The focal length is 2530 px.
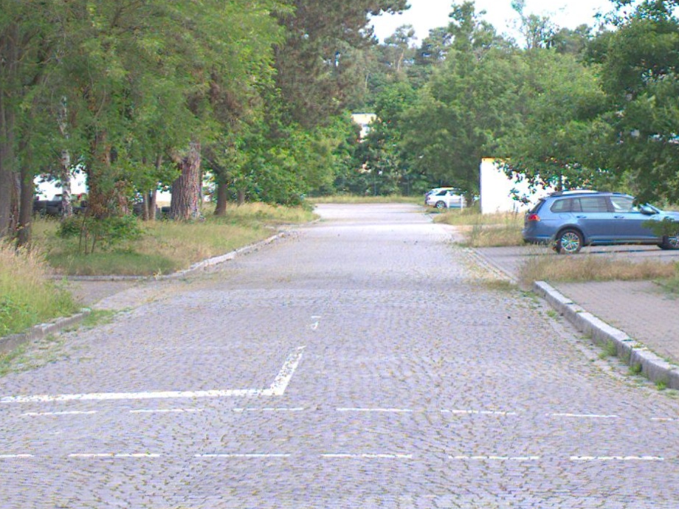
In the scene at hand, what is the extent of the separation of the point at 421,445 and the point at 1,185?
32.6 m

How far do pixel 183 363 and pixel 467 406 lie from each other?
4.76 m

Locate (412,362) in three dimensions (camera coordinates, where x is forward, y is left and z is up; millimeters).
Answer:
(21580, -617, -912)

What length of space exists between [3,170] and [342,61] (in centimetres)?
3054

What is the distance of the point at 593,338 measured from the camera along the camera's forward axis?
2679 centimetres

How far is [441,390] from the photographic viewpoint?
18676 millimetres

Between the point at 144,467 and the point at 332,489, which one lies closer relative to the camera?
the point at 332,489

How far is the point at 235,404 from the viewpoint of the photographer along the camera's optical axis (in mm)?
17457

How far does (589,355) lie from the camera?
2378 centimetres

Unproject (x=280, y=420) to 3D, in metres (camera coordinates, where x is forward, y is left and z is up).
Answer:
(16.11, 0.37, -1.05)

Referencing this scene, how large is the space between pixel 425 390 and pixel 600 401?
1338 mm

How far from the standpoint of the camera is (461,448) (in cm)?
1454

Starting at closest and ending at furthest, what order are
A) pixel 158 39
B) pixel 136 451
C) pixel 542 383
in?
pixel 136 451 < pixel 542 383 < pixel 158 39

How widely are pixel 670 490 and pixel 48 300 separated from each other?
15.7m

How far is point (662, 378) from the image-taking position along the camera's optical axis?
2114 cm

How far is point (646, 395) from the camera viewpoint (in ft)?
62.9

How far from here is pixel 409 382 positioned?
1945cm

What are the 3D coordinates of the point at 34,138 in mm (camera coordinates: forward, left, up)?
(44782, 5404, 2046)

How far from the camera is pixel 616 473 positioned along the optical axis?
13.3m

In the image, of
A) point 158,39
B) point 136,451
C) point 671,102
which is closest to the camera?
point 136,451

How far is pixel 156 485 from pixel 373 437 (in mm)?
2647

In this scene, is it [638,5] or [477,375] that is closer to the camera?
[477,375]
